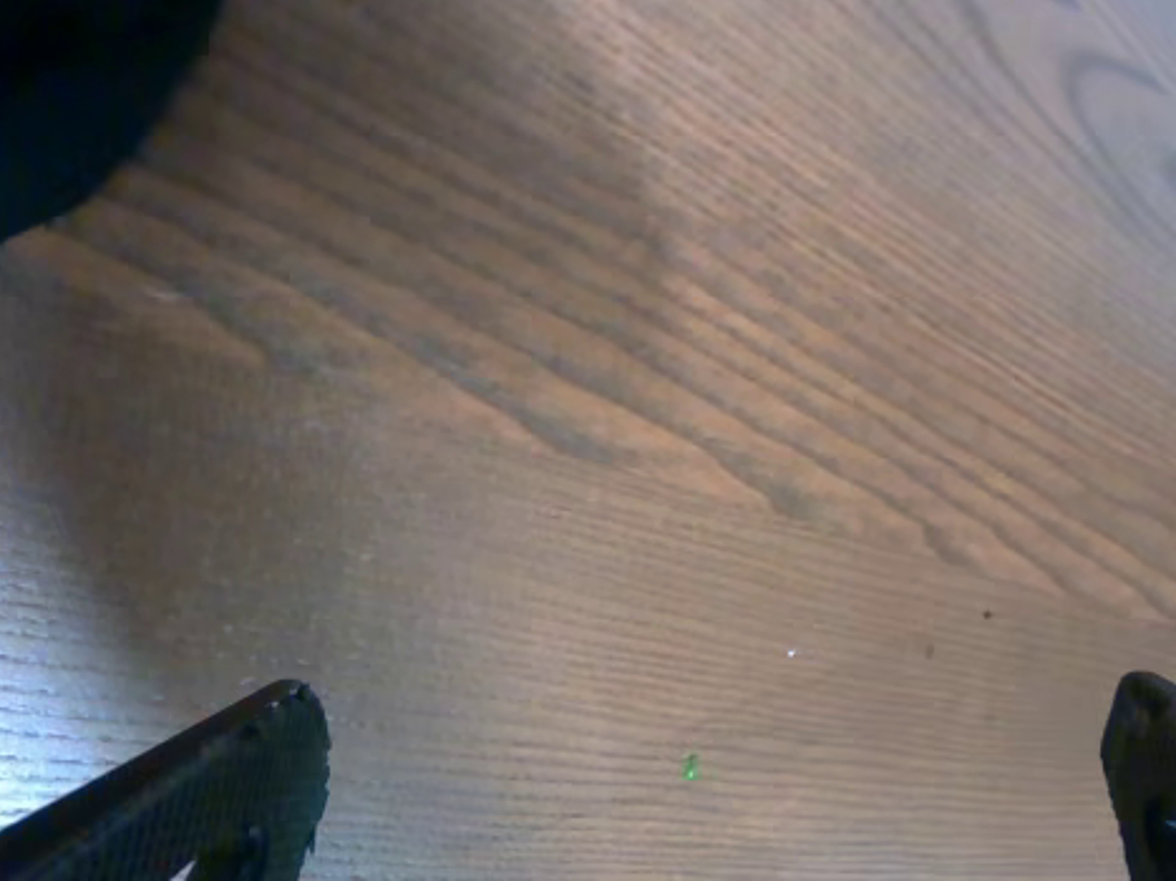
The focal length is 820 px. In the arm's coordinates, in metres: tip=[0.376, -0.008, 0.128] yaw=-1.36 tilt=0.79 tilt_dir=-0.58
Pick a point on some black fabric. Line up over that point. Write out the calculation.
Black fabric: pixel (33, 59)
Spot straight below the gripper: (375, 587)
Offset right in the picture ~ -0.074 m
Offset up in the picture ~ 0.106 m
Picture right, in the arm's axes = (cos(yaw), sin(yaw)) = (cos(-1.36), sin(-1.36)) = (0.209, -0.978)
Picture up, in the arm's axes = (-sin(yaw), cos(yaw)) = (0.978, 0.209)
Move = offset right * picture right + offset up * picture up = -0.074 * (0.209, -0.978) + 0.106 * (0.978, 0.209) = (0.088, 0.095) m
Goal = tip + move = (0.376, -0.008) + (0.088, 0.095) = (0.464, 0.087) m
Distance to move = sqrt(0.088**2 + 0.095**2) = 0.129 m
Lined up before the move (within 0.02 m)? 0.129 >= 0.02, so no
